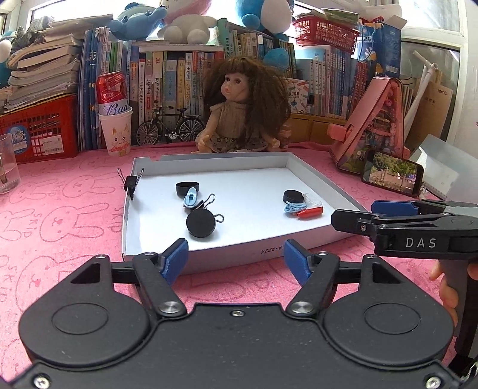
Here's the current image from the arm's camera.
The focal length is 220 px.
Which side of the image, right or left, is nearer to the black binder clip at [130, 182]?
Answer: left
If the box drawn around the black puck at [292, 196] is expanded until it covers the black binder clip at [130, 182] too, which vertical edge of the box stays where it was, the right or left one?
Answer: right
For an observer opposite the camera and looking at it, does the round black disc at [200, 222] appear to the right of the black puck at [292, 196]?
Answer: yes
